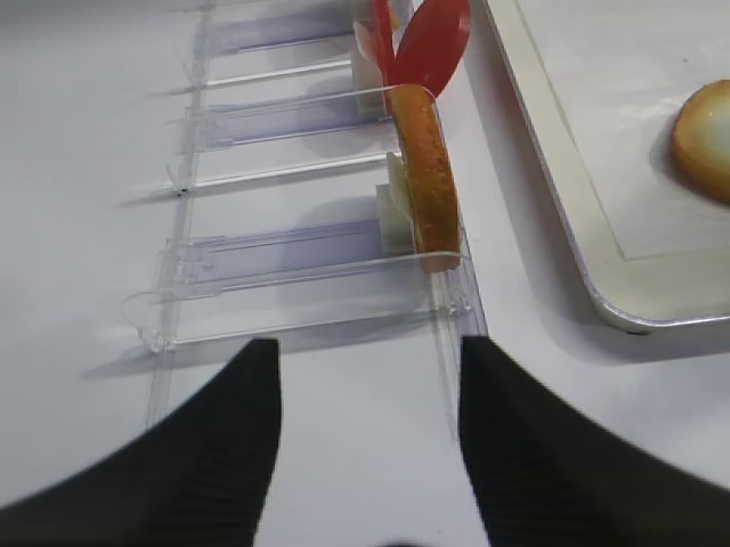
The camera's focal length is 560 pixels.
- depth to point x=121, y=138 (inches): 16
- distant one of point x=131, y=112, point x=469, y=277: point x=131, y=112
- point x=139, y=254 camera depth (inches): 14
